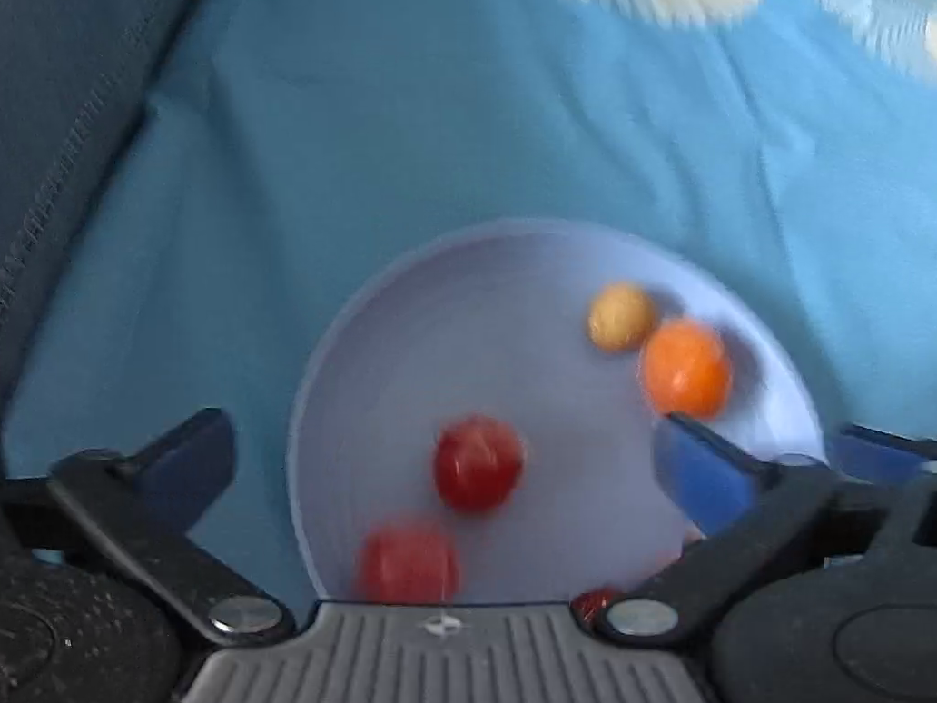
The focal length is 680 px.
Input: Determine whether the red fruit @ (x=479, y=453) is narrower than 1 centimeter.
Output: no
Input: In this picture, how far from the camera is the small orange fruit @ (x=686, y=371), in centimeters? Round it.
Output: The small orange fruit @ (x=686, y=371) sits about 24 centimeters away.
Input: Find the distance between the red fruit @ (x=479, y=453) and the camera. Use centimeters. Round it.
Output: Roughly 21 centimeters.
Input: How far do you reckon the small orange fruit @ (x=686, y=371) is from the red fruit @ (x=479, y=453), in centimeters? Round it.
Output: My estimate is 9 centimeters.
